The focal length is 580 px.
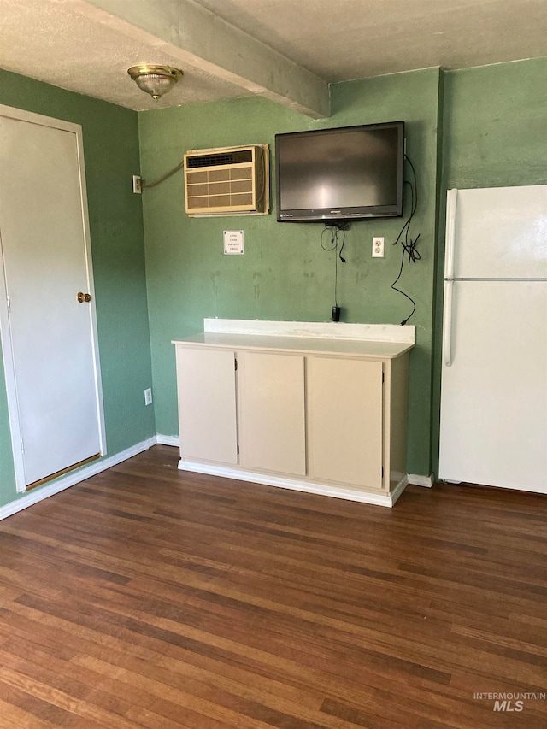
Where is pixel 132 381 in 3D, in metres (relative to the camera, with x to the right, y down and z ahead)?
(-1.05, 0.13, 4.30)

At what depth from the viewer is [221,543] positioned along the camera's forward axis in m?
2.97

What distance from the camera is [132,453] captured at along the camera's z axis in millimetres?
4312

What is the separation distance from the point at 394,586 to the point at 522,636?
21.4 inches

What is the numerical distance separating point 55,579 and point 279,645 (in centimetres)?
116

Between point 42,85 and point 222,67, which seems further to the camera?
point 42,85

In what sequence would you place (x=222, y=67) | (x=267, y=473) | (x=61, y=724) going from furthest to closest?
(x=267, y=473)
(x=222, y=67)
(x=61, y=724)

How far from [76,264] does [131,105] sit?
1.21 meters

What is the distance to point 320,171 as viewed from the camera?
11.2 feet

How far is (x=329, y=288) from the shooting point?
3727 millimetres

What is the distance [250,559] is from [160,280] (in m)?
2.31

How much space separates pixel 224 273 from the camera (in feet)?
13.4

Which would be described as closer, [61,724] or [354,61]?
[61,724]

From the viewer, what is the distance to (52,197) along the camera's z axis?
3533 mm

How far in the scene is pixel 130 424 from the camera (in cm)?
429

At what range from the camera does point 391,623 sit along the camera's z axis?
7.54 ft

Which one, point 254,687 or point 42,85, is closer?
point 254,687

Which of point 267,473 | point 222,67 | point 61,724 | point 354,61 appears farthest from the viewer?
point 267,473

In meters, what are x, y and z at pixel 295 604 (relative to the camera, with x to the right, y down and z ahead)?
(0.09, 1.01, 2.43)

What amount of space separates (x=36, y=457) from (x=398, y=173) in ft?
8.90

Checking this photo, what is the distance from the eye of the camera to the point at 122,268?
4.13 meters

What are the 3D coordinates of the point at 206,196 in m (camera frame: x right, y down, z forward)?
(-0.45, -1.13, 3.87)

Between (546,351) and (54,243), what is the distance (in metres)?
2.98
